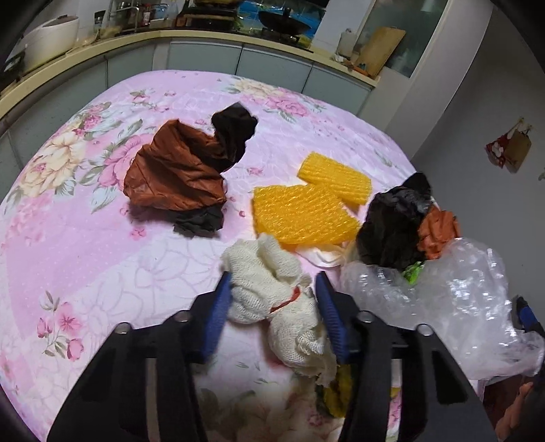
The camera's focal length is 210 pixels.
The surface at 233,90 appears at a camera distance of 30.8 cm.
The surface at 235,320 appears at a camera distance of 10.9 cm.
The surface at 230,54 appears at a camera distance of 74.0 cm.
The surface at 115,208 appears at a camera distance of 13.1 cm.
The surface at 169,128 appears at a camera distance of 9.9 cm.
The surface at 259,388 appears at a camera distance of 9.2 cm.
